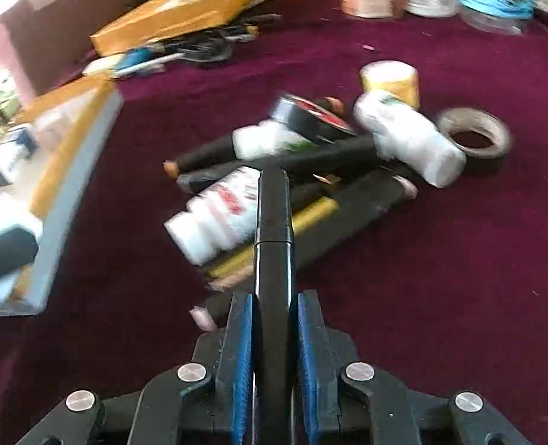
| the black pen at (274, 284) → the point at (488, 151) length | 18 cm. |
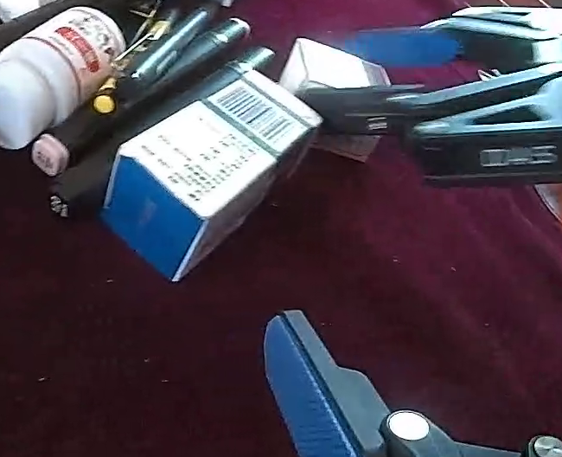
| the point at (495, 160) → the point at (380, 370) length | 8 cm. |
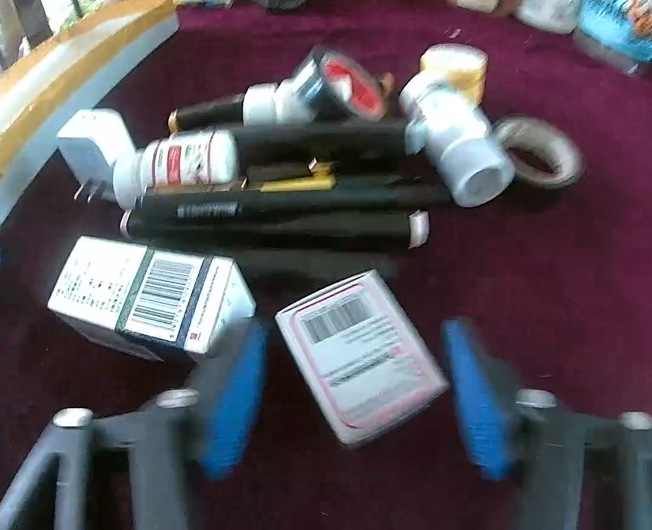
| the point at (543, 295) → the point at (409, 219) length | 7 cm. |
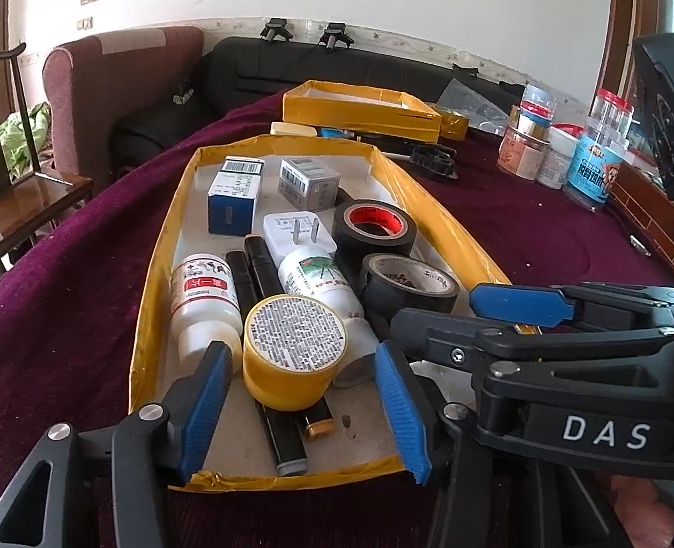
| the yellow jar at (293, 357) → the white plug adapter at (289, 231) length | 12 cm. |
